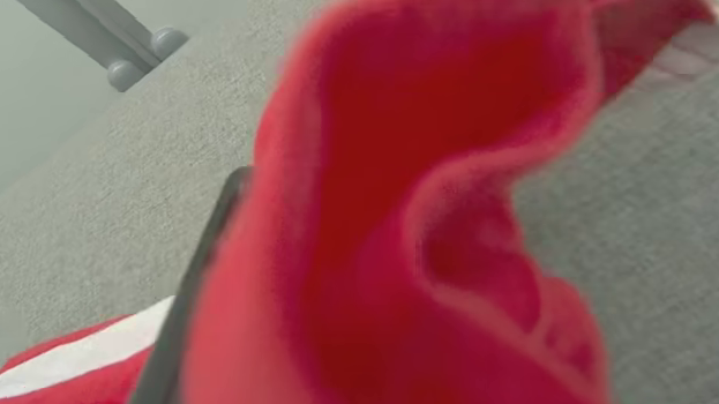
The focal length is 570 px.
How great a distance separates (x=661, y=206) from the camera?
0.523ft

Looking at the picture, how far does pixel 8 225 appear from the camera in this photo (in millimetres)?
319

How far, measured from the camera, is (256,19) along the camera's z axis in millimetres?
290

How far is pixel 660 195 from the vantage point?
6.33 inches

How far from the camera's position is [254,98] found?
25.4cm

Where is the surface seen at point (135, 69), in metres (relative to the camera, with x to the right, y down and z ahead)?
(-0.267, -0.158, 0.641)

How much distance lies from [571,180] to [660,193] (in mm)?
21

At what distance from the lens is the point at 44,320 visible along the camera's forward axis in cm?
25.2

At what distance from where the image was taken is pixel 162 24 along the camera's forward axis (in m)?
0.61

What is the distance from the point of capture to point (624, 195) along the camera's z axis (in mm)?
164

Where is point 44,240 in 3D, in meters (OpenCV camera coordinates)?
(-0.169, 0.023, 0.286)

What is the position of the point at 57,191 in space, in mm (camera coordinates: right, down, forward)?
(-177, -5, 311)

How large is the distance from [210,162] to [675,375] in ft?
0.58

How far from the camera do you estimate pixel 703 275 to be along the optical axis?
150 mm
